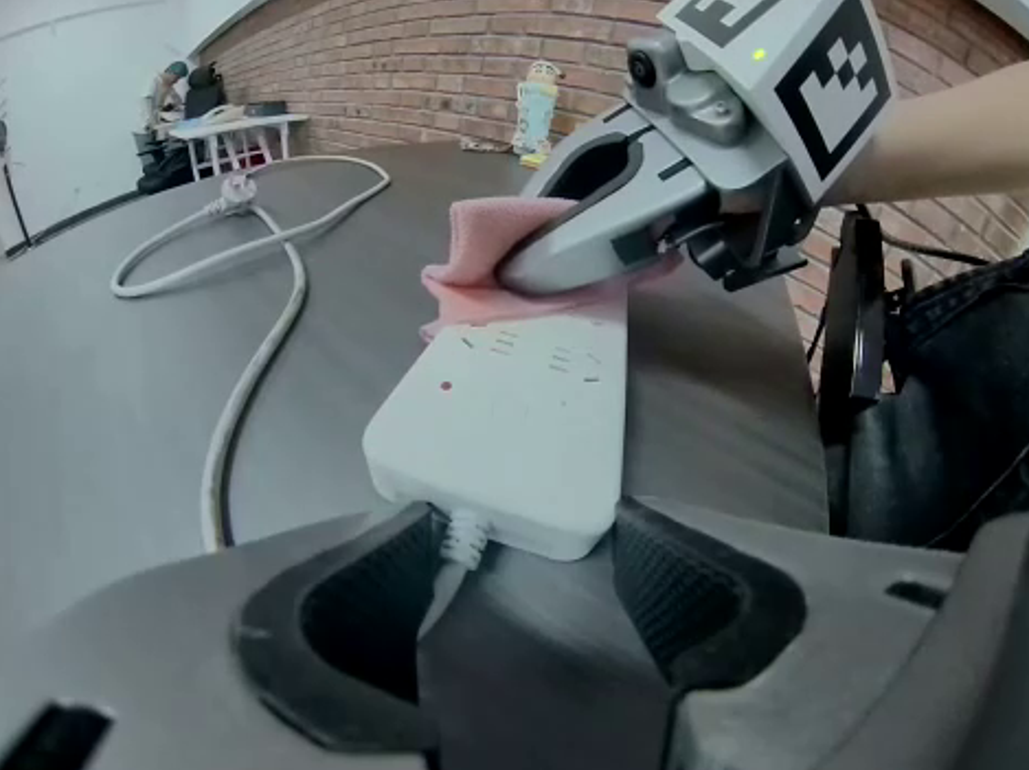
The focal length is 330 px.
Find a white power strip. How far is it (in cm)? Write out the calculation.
Location: (505, 411)
Opposite edges: (371, 418), (622, 441)
Apparent size = sqrt((622 - 371)^2 + (441 - 418)^2) = 252 px
Actual size ≈ 8.8 cm
Depth = focal length * actual size / apparent size = 330 * 8.8 / 252 = 11.5 cm
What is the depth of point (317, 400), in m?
0.139
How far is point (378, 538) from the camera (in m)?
0.064
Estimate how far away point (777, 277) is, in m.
0.394
